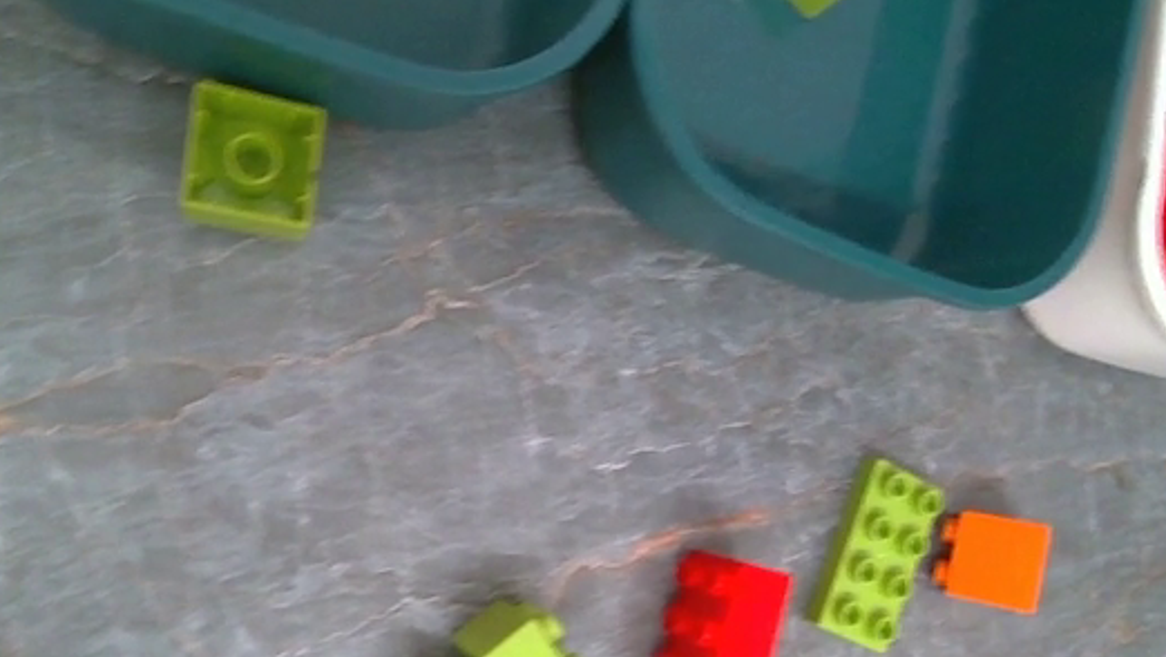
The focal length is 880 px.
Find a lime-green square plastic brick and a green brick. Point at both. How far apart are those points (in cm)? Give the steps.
Lime-green square plastic brick: at (253, 146), depth: about 22.7 cm
Green brick: at (883, 544), depth: about 31.0 cm
Offset in the image plane: about 22.6 cm
Depth offset = 31.0 - 22.7 = 8.3 cm
Straight-line distance = sqrt(offset in the image plane^2 + depth offset^2) = sqrt(22.6^2 + 8.3^2) = 24.1 cm
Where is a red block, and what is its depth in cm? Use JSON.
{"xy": [729, 604], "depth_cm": 26.6}
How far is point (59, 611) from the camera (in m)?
0.23
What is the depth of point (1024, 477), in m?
0.34
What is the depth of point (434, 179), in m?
0.26
